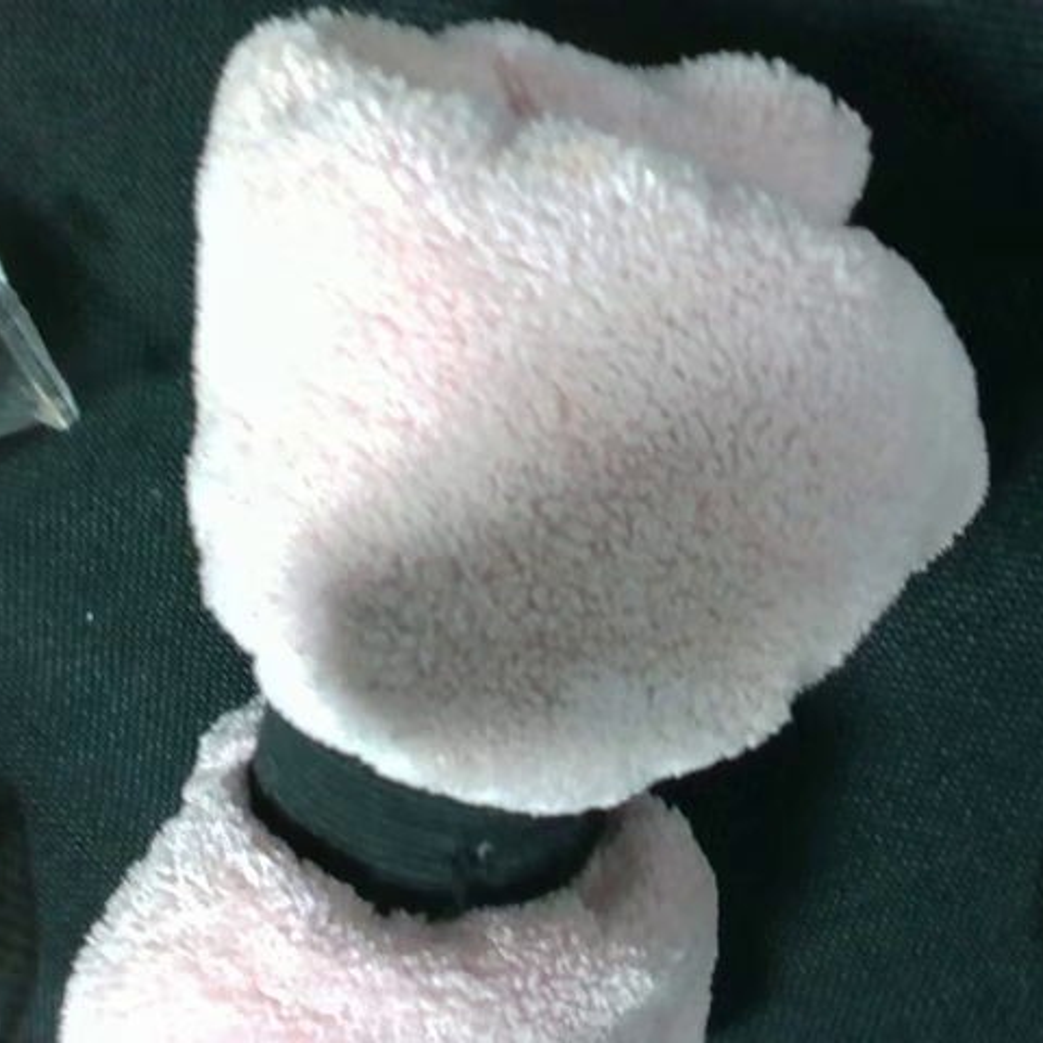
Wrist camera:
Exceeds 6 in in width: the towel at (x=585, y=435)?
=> No
